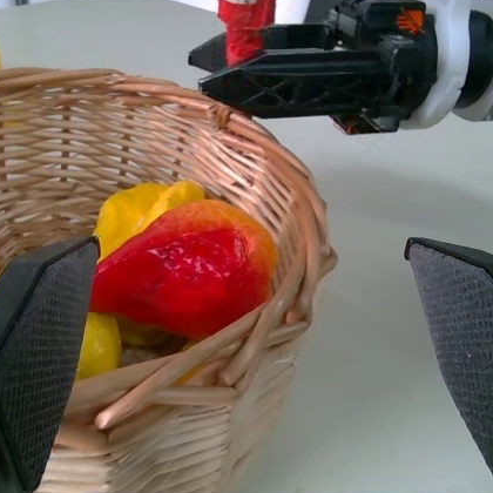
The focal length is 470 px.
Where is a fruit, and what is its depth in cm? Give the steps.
Pixel: (196, 270)
Edges: (122, 246), (270, 287)
Size in the image = sqrt((270 - 122)^2 + (287 - 246)^2) = 154 px
Actual size ≈ 5.6 cm
Distance = focal length * actual size / size in the image = 470 * 5.6 / 154 = 17.1 cm
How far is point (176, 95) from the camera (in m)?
0.225
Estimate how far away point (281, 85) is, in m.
0.201
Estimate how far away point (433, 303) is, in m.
0.094
